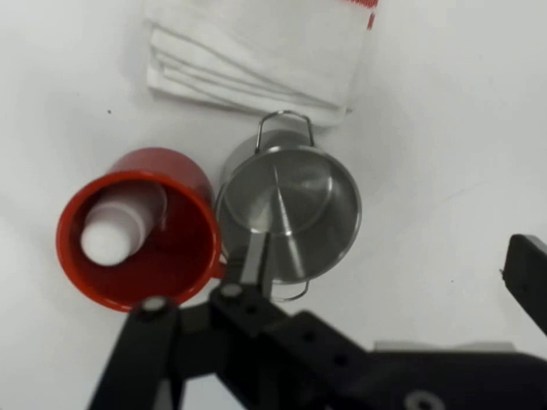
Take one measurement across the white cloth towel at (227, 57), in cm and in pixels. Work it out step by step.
Physical size ≈ 14.2 cm
Endpoints: (152, 57), (359, 57)
Size in the image = 359 - 152 = 207 px
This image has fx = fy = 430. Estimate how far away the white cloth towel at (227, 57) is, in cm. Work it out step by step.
Distance = focal length · physical size / size in the image = 430 · 14.2 / 207 = 29.5 cm
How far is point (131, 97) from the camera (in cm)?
29.9
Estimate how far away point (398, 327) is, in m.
0.410
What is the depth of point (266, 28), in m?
0.293
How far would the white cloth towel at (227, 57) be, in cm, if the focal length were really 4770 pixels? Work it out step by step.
Distance = focal length · physical size / size in the image = 4770 · 14.2 / 207 = 327.2 cm
